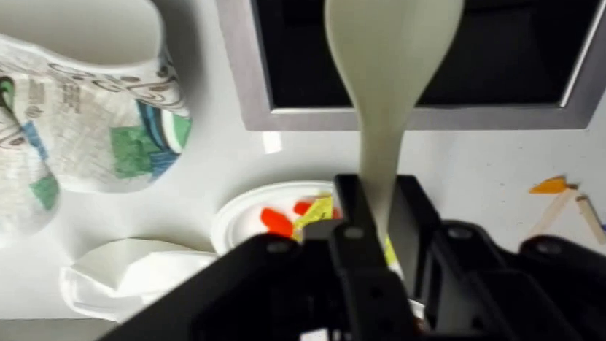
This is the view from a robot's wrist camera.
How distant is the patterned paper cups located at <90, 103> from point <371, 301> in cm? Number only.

21.8

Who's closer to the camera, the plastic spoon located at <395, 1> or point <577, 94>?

plastic spoon located at <395, 1>

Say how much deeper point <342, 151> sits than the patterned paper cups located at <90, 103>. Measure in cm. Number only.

5.4

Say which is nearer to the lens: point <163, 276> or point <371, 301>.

point <371, 301>

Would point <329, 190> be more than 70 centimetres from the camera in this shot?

no

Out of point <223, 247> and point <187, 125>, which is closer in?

point <187, 125>

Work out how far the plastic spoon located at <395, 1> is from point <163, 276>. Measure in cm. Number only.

34.6

